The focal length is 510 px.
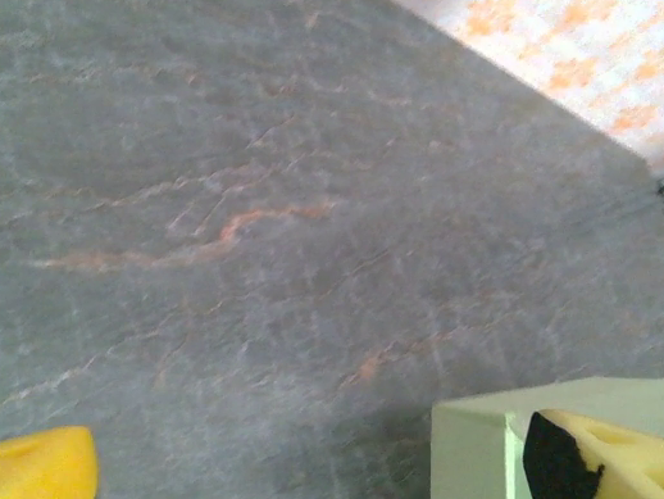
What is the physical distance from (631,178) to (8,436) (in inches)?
29.08

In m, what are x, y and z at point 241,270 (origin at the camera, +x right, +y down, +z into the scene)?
(-0.049, 0.011, 0.268)

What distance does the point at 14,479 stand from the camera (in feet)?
0.22

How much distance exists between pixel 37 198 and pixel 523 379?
345 millimetres

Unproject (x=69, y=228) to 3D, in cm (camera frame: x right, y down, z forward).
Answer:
(-11.8, -0.9, 22.0)

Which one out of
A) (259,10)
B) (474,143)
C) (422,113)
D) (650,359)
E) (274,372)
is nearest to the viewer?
(274,372)

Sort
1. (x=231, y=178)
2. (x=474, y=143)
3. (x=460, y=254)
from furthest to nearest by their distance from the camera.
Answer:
(x=474, y=143) → (x=460, y=254) → (x=231, y=178)

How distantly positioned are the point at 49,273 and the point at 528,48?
51.6 centimetres

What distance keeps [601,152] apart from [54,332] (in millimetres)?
661

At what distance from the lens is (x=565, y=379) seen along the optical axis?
0.42m

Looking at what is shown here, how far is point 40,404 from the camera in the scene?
19.0cm

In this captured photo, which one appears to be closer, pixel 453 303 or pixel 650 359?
pixel 453 303

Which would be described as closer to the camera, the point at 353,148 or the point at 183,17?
the point at 183,17

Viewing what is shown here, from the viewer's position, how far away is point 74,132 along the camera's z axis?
23.7 centimetres

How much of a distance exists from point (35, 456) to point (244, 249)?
7.94 inches

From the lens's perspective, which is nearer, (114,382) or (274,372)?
(114,382)

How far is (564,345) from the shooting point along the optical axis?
43.7 cm

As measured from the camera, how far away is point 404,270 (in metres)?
0.35

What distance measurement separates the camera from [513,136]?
0.52 meters

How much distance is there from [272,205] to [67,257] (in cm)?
11.8

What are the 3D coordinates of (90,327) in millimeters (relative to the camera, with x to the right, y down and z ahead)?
(-104, 34, 211)

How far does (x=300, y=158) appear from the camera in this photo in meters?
0.32

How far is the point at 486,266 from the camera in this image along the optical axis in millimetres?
408
